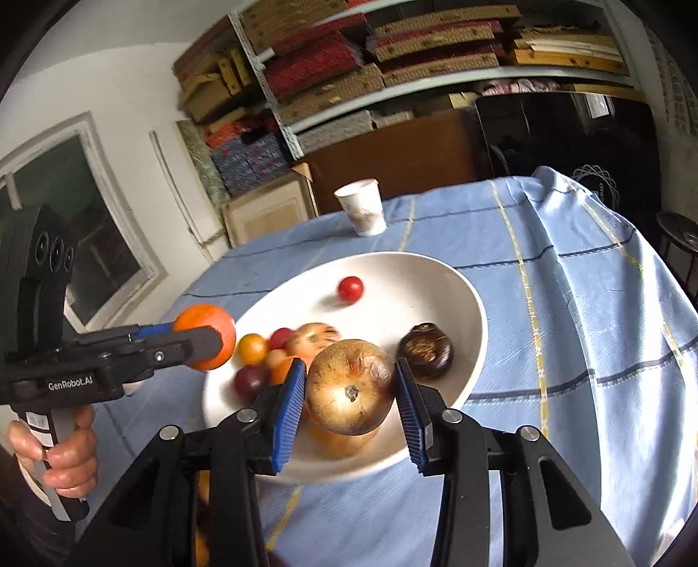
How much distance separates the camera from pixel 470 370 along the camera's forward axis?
0.148 metres

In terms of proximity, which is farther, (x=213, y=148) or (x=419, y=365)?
(x=213, y=148)

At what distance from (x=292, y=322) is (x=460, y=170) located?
3.507 feet

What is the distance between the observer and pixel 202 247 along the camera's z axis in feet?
4.696

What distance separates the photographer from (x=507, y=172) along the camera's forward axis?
870 mm

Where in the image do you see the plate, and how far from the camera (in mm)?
[436,279], 245 mm

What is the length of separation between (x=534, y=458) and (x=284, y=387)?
87 millimetres

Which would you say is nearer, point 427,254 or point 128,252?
point 427,254

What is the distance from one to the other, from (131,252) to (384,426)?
156.4 centimetres

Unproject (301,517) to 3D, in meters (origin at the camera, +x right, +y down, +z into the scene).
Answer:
(-0.033, 0.147, 0.133)

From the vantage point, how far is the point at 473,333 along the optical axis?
175mm

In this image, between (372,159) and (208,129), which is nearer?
(372,159)

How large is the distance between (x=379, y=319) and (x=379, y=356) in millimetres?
145

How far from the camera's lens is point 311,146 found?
1.215 m

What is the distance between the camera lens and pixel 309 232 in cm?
56.9

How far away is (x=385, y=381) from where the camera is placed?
4.46 inches

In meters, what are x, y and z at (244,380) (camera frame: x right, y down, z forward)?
(-0.086, 0.067, 0.200)

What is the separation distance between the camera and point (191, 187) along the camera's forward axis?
1324 millimetres
